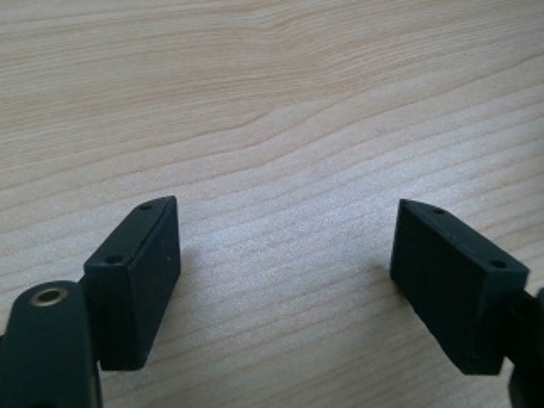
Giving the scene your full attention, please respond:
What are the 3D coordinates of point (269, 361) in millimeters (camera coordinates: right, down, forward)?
(-1, 42, 98)

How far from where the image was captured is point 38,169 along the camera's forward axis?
0.398 feet

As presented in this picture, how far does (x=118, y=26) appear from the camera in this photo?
15.9 centimetres

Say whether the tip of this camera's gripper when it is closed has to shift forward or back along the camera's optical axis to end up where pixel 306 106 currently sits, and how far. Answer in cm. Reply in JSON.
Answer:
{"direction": "forward", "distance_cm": 2.8}

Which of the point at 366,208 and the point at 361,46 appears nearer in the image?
the point at 366,208

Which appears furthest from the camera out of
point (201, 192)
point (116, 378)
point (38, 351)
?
point (201, 192)

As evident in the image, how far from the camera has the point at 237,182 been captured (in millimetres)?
124

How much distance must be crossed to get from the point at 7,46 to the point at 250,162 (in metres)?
0.119

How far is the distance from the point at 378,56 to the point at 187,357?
137 millimetres

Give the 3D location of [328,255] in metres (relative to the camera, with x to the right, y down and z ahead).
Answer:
(0.017, 0.016, 0.113)

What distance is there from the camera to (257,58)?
15.3cm

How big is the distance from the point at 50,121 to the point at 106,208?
0.149 ft

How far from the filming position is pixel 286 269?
11.0 cm

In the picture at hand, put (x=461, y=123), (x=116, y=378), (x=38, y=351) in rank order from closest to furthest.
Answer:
(x=38, y=351), (x=116, y=378), (x=461, y=123)

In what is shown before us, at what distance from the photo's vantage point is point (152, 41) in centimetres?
15.5

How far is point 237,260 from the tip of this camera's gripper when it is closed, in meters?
0.017

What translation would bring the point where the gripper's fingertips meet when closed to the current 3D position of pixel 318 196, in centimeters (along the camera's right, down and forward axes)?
(1.2, -1.0, 0.9)

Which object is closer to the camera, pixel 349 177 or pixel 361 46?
pixel 349 177

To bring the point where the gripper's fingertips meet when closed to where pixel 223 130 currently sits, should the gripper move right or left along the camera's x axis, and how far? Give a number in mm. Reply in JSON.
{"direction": "left", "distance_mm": 21}

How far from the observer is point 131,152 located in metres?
0.127

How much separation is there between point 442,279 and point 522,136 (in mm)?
94

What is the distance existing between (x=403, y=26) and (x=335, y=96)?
2.22 inches

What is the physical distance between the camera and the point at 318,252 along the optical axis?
4.46 inches

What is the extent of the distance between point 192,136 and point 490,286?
0.101m

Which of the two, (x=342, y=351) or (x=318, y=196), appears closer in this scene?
(x=342, y=351)

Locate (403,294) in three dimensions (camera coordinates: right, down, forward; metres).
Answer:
(0.038, 0.026, 0.109)

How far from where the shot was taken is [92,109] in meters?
0.135
